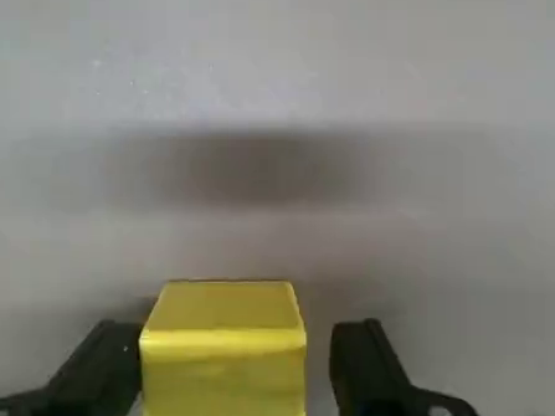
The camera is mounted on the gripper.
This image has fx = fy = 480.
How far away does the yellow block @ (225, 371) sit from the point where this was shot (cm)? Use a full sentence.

Looking through the camera, the yellow block @ (225, 371) is about 13.0 centimetres away.

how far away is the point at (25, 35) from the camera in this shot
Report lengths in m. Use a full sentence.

The z-distance from the camera to the point at (25, 35) is 0.164 metres.

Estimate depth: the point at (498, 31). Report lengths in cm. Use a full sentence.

The camera sees the point at (498, 31) at a depth of 17.6 centimetres.

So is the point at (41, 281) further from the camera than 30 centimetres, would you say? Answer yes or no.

No.

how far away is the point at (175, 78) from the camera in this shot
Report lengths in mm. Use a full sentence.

The estimated depth of the point at (175, 78) from the camera is 170 millimetres.

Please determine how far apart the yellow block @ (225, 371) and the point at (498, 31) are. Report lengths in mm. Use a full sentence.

Taking depth into account, the yellow block @ (225, 371) and the point at (498, 31) are 153 millimetres apart.

